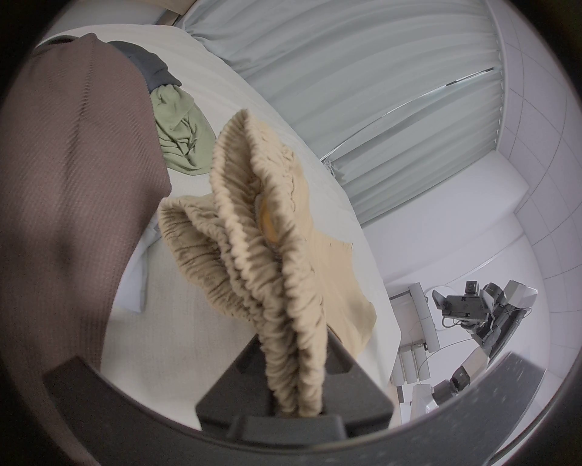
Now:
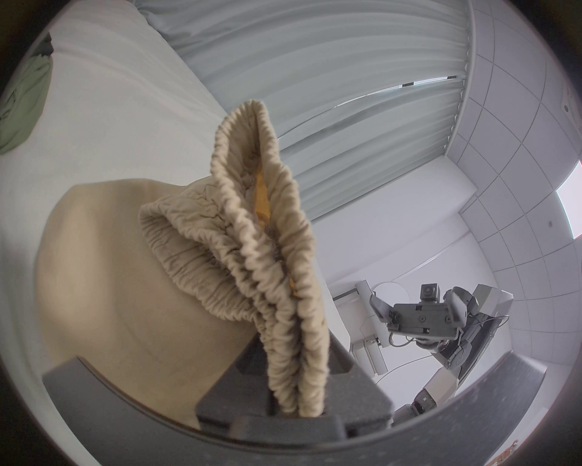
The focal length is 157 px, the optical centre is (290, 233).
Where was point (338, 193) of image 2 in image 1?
[394, 194]
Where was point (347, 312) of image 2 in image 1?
[400, 313]
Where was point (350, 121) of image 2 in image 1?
[402, 126]
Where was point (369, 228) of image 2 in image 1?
[425, 229]
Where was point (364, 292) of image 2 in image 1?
[416, 295]
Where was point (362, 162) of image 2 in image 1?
[417, 163]
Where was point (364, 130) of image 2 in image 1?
[416, 132]
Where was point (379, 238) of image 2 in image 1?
[434, 239]
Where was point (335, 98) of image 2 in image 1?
[386, 106]
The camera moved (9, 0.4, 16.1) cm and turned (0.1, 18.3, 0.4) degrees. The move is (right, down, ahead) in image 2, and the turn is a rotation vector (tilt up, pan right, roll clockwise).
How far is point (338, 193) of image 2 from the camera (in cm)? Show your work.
Match in image 1: (394, 194)
Lens distortion: too large to triangulate
Estimated depth ≈ 189.8 cm
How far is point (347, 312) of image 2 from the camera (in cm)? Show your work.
Match in image 1: (400, 313)
Lens distortion: too large to triangulate
Estimated depth ≈ 224.9 cm
